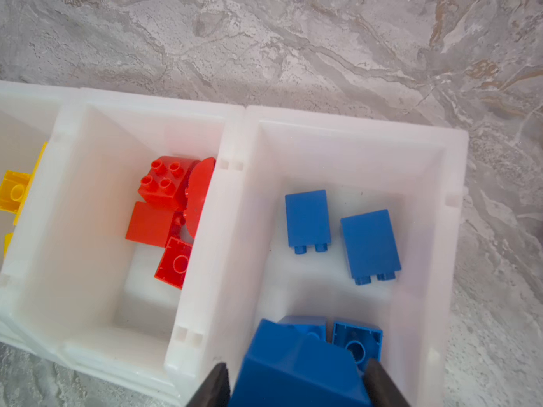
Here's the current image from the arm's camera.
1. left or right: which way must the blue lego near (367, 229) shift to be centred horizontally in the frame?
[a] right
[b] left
[b]
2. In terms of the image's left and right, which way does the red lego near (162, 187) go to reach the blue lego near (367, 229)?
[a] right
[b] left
[a]
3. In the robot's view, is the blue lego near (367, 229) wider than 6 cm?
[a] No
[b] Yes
[a]
